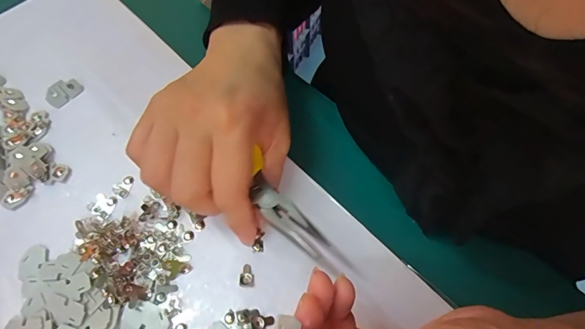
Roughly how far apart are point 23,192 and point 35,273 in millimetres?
62

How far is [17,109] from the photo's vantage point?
0.29 m

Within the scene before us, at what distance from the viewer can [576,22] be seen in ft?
0.51

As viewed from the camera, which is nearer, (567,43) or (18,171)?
(567,43)

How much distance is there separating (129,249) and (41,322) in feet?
0.20

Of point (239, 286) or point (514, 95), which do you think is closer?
point (514, 95)

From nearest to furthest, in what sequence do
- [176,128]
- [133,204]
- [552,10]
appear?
[552,10] → [176,128] → [133,204]

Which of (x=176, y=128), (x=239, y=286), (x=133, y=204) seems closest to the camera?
(x=176, y=128)

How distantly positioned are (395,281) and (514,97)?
0.394ft

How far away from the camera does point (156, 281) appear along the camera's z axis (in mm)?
229

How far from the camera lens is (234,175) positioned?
203 millimetres

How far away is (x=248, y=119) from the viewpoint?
0.666 feet

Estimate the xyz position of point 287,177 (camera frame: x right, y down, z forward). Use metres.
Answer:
(-0.004, 0.009, 0.250)

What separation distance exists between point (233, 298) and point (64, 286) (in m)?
0.10

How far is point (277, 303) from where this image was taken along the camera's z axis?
0.22 m

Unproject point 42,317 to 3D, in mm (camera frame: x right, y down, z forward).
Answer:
(-146, 90, 218)

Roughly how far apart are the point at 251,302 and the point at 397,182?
0.398 ft

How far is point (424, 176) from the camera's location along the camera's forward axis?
0.726ft

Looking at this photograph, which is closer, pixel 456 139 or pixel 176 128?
pixel 456 139

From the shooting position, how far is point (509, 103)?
0.17 m

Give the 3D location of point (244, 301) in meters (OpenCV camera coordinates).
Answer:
(-0.029, 0.083, 0.224)

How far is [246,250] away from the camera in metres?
0.24

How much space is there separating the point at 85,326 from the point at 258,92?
0.17m
